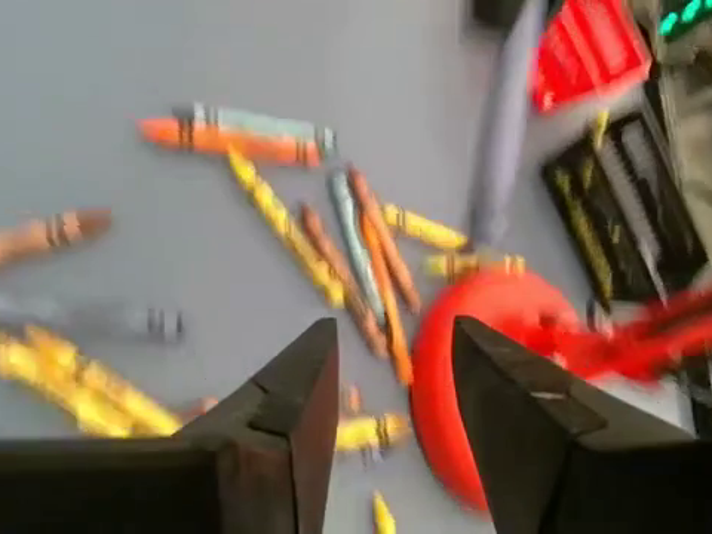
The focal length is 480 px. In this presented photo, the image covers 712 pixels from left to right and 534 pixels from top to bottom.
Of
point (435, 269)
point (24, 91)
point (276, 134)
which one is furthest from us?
point (435, 269)

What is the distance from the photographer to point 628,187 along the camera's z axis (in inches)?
16.93

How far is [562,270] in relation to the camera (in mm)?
379

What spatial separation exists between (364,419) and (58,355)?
0.142m

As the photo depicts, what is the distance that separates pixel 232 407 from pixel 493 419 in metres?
0.044

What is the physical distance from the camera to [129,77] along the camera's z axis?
21.9cm

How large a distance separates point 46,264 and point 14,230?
0.055 ft

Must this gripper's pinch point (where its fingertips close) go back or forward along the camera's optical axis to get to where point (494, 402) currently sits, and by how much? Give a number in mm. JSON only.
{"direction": "back", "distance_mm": 28}

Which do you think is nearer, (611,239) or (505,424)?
(505,424)

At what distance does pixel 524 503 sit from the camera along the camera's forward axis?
0.072 meters

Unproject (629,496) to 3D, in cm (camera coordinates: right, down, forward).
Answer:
(2.7, 2.3, 4.9)

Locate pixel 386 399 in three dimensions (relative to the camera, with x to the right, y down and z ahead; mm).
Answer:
(16, 70, 258)

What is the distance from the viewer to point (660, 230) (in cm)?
42.4

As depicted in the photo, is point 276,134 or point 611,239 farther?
point 611,239

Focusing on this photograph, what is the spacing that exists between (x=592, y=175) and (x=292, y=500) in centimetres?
35.6

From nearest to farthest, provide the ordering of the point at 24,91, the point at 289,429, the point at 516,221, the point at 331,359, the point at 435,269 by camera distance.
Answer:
the point at 289,429
the point at 331,359
the point at 24,91
the point at 435,269
the point at 516,221

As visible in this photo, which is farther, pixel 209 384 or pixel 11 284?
pixel 209 384

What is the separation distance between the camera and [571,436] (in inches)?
2.34

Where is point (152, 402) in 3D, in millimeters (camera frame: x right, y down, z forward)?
(-82, 55, 194)

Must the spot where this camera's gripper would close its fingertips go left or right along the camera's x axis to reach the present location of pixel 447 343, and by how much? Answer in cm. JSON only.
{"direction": "right", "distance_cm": 4.0}

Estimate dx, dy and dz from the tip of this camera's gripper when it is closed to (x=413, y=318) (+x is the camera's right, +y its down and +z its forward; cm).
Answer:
(2.4, 1.1, 17.2)

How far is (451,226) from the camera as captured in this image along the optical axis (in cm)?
31.9

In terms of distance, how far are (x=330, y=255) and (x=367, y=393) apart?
0.074 meters

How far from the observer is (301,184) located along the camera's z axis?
0.851 ft

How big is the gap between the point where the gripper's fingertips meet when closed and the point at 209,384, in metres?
0.126

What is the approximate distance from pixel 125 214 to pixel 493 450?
0.180 m

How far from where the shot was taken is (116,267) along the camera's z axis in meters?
0.198
